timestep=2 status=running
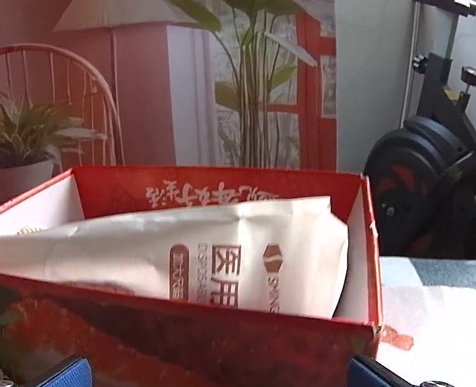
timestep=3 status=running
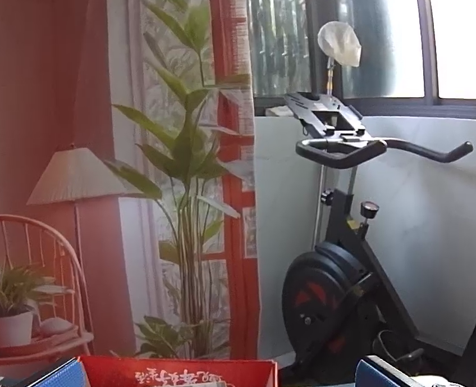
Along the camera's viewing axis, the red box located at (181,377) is 59 cm out.
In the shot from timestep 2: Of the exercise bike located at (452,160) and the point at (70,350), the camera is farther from the exercise bike located at (452,160).
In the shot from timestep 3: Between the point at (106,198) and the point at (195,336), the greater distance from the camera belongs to the point at (195,336).
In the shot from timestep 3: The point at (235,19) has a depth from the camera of 112 cm.
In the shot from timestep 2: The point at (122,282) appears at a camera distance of 20 cm.
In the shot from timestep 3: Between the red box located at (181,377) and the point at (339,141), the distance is 81 cm.
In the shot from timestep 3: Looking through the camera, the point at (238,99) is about 115 cm away.
